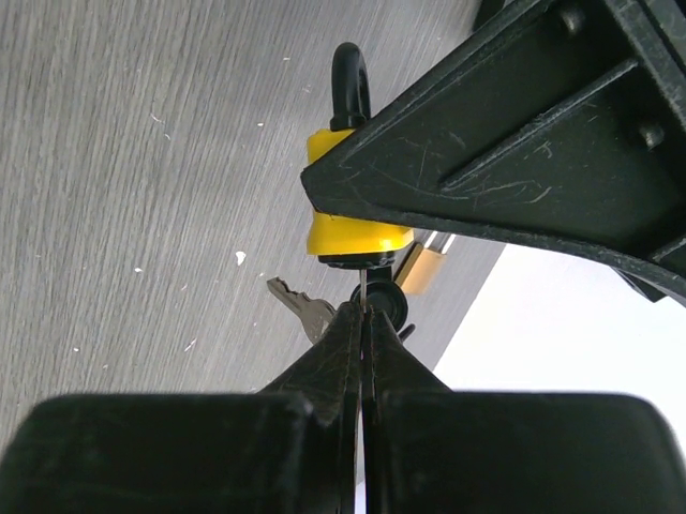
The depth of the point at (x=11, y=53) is 6.1 inches.
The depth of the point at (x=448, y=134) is 4.4 inches.
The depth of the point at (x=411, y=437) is 1.2 inches.
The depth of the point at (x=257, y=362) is 14.3 inches.
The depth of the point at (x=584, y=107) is 3.9 inches.
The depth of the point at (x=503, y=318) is 28.4 inches.
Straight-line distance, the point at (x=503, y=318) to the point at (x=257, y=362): 19.0 inches.
